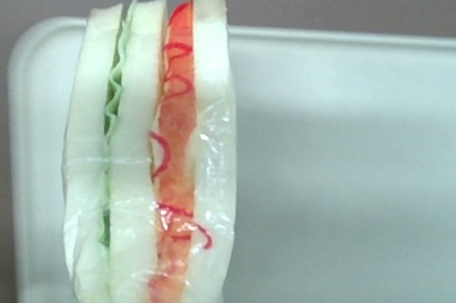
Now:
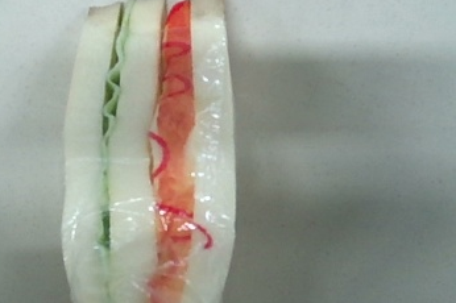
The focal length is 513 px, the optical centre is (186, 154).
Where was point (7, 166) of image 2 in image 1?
hidden
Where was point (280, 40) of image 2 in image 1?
[368, 124]
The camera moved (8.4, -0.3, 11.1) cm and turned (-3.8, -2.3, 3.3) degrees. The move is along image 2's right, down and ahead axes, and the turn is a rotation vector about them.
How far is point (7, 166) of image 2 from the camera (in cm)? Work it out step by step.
Same point in image 1: hidden, so can't triangulate
Depth ≈ 20.2 cm
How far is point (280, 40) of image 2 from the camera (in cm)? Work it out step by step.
Same point in image 1: (368, 124)
Lens distortion: small
Corrected for the turn = (368, 124) rotated by (3.8, 2.3, -3.3) degrees = (390, 78)
Shift in x = 390 - 280 = 110 px
Pixels from centre = 390 - 186 = 204 px
Depth = (focal length · move right - pixels from centre · move ahead) / shift = (513 · 8.4 - 204 · 11.1) / 110 = (4309.2 - 2264.4) / 110 = 2044.8 / 110 = 18.6 cm
